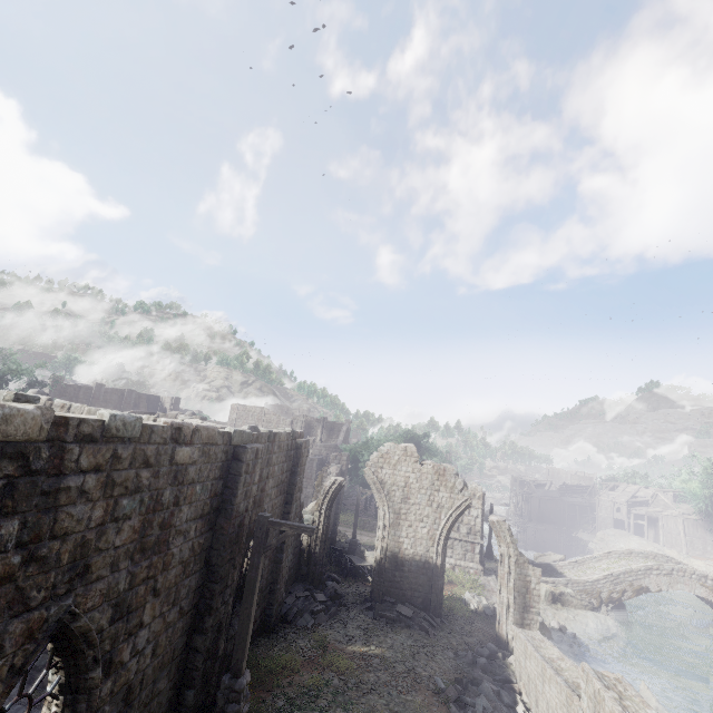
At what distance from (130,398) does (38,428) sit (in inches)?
2379

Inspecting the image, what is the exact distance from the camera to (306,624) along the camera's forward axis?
1431cm

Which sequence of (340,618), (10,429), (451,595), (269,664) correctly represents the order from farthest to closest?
(451,595) → (340,618) → (269,664) → (10,429)

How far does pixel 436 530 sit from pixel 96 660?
1486 cm

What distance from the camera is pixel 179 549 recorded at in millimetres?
7516

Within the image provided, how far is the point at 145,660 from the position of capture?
22.0 ft

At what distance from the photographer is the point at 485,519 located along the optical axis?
218 feet

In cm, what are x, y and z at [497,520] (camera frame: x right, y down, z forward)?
(677, 789, 1712)

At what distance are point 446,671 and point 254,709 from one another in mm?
7069

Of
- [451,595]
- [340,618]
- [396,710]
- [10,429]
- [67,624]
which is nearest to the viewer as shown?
[10,429]

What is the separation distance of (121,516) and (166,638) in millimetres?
3543

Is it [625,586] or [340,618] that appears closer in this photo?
[340,618]

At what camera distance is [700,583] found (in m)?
25.2

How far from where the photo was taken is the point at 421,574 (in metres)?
17.1

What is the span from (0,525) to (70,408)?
7.86 meters

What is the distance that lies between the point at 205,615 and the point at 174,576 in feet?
6.42

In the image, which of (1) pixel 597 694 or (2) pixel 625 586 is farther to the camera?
(2) pixel 625 586

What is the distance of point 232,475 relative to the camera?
30.4 feet

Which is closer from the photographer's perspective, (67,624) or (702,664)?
(67,624)

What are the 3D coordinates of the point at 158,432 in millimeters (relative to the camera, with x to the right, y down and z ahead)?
(-3590, 1386, 6473)

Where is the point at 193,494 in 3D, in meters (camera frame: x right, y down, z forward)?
(-3.57, 3.01, 7.79)

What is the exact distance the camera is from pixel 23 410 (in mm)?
4066

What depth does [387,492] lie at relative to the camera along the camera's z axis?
1817cm
